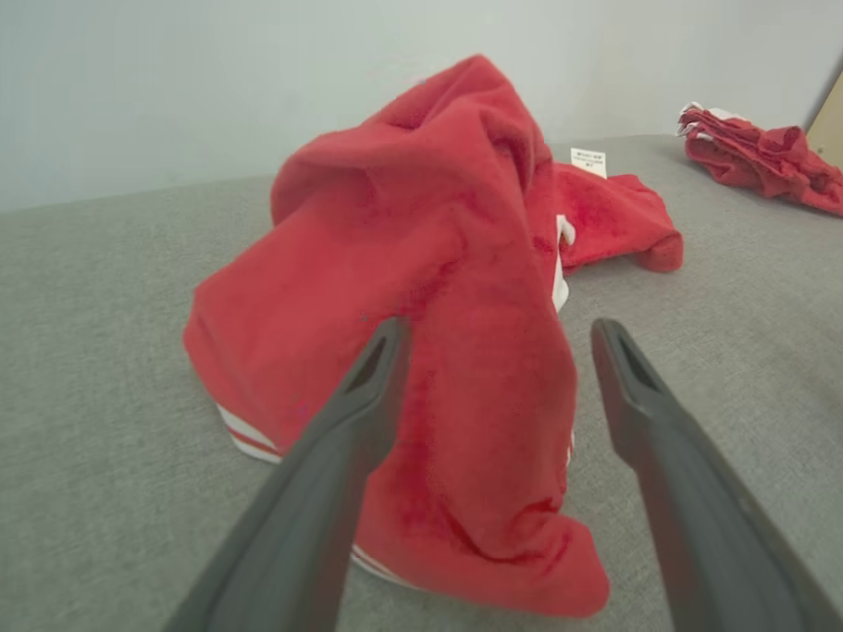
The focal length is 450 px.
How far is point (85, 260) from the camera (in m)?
0.197
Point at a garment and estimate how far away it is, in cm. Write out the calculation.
Pixel: (762, 161)
Opposite edges: (761, 194), (778, 129)
Size in the image = sqrt((778 - 761)^2 + (194 - 129)^2) = 67 px
Real size ≈ 6.3 cm
Depth = focal length * real size / size in the image = 450 * 6.3 / 67 = 42.3 cm
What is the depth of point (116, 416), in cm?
14.4
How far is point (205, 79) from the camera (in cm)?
41.1
